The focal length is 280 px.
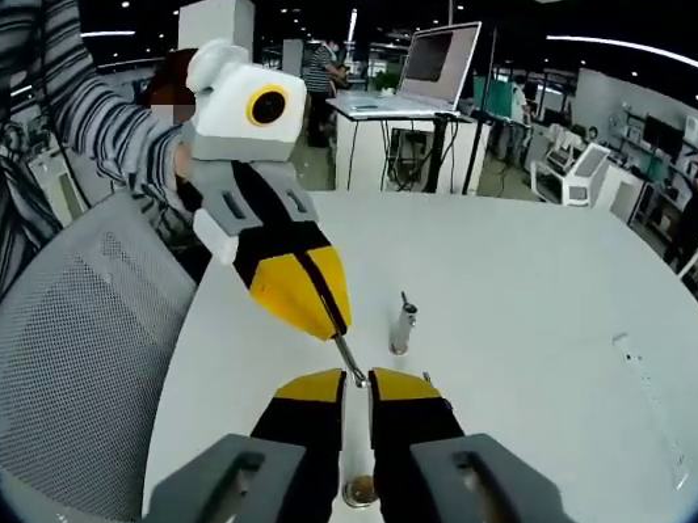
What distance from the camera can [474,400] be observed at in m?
0.223

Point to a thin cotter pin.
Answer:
[348, 354]

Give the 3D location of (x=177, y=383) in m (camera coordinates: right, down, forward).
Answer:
(-0.168, 0.124, 0.218)

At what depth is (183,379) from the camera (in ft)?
0.729

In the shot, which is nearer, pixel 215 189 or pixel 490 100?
pixel 215 189

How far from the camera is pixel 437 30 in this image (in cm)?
53.9

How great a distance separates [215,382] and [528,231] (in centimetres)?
58.9

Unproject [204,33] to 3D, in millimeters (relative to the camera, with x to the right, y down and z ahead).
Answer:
(-2039, -3195, 2495)

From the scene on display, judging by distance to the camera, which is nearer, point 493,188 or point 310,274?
point 310,274

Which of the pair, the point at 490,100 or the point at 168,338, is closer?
the point at 168,338

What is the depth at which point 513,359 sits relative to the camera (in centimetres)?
25.7

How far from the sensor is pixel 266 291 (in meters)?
0.124

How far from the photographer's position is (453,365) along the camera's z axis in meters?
0.258

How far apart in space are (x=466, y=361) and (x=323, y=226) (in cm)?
30.3

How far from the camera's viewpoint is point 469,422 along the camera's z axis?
0.206 metres

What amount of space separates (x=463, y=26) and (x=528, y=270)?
0.578 meters

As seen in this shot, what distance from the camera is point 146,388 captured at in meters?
0.212

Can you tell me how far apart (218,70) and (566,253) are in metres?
0.609
